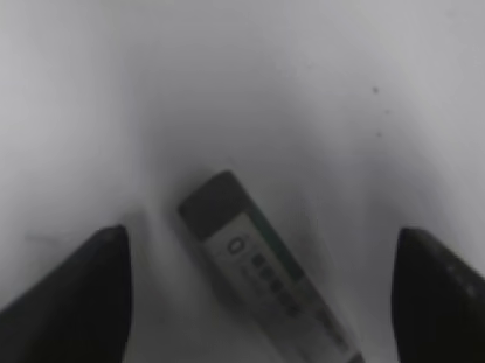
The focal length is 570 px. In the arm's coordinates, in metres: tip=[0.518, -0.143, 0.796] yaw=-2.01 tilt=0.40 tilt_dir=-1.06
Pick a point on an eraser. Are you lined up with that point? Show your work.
Eraser: pixel (270, 302)
Where the gripper would land: (241, 257)
Gap right in the image ≈ 0.007 m
Gap up in the image ≈ -0.011 m
Image right, in the arm's axes = (cos(yaw), sin(yaw)) = (cos(-2.01), sin(-2.01)) = (-0.425, -0.905)
Image up, in the arm's axes = (-sin(yaw), cos(yaw)) = (0.905, -0.425)
Move = gap right × image right + gap up × image up = 0.007 × (-0.425, -0.905) + (-0.011) × (0.905, -0.425) = (-0.013, -0.002) m
Goal = tip + move = (0.518, -0.143) + (-0.013, -0.002) = (0.505, -0.145) m
Length of the move = √((-0.013)² + (-0.002)²) = 0.013 m
Lined up (within 0.02 m)? 0.013 < 0.02, so yes
